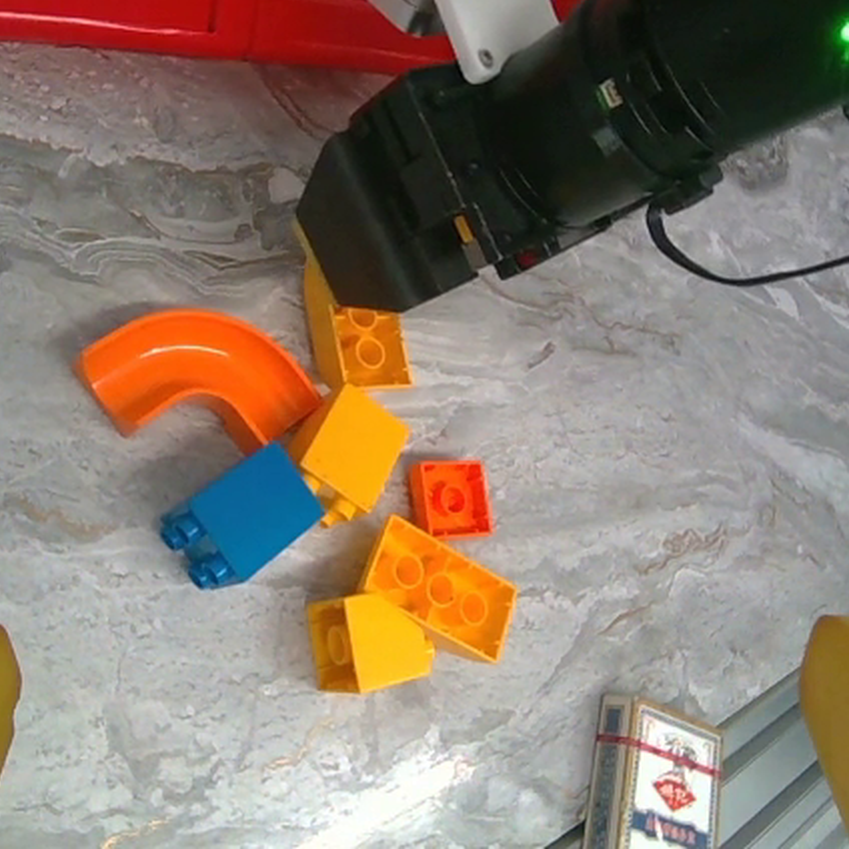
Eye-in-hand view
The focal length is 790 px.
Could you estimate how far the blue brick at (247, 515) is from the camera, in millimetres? Approximately 256 mm.
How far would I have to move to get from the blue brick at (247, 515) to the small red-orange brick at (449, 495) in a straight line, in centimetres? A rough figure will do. Somewhere around 10 cm.
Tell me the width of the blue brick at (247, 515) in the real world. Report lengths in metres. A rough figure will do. Best guess: 0.03 m.
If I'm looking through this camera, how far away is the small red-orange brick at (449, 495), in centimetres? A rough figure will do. Roughly 33 cm.
